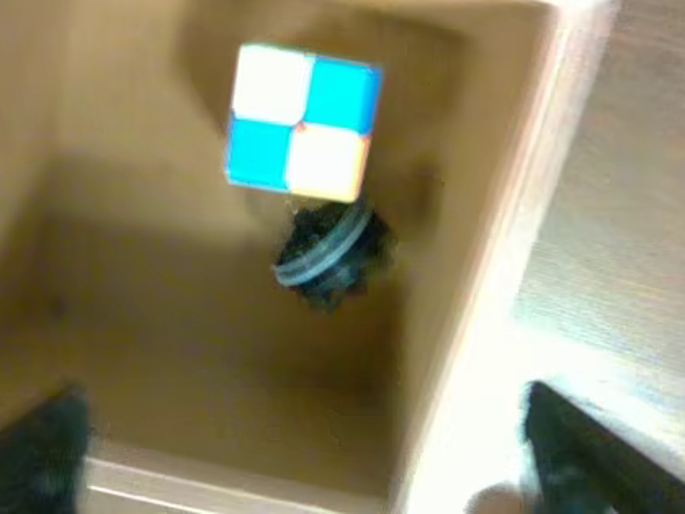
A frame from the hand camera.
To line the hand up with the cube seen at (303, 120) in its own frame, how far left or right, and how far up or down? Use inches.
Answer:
right: 0.1 in / up: 0.8 in
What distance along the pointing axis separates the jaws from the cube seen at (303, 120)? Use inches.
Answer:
around 5.0 in
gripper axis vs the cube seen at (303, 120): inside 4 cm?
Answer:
yes
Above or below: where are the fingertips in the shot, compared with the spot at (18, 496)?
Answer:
above
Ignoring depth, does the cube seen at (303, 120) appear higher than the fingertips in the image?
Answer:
yes
